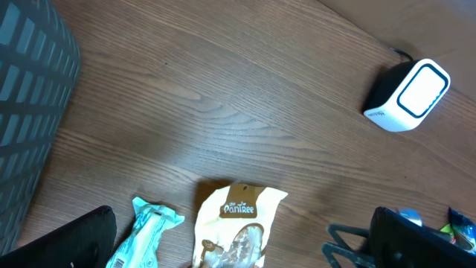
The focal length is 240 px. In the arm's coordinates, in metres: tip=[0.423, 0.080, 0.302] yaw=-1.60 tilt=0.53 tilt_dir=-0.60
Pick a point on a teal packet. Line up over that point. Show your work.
Teal packet: at (158, 219)
Going straight down, the gripper lands at: (180, 151)
Gap right in the image ≈ -0.035 m
Gap up in the image ≈ -0.095 m
Image right, in the arm's axes = (cos(yaw), sin(yaw)) = (cos(-1.60), sin(-1.60)) = (-0.029, -1.000)
Image up, in the arm's axes = (-sin(yaw), cos(yaw)) = (1.000, -0.029)
Move = gap right × image right + gap up × image up = -0.035 × (-0.029, -1.000) + (-0.095) × (1.000, -0.029) = (-0.094, 0.038) m
New position = tip + move = (0.423, 0.080) + (-0.094, 0.038) = (0.329, 0.118) m
Distance to move = √((-0.094)² + 0.038²) = 0.101 m
Lined up before moving (within 0.02 m)? 0.101 ≥ 0.02, so no
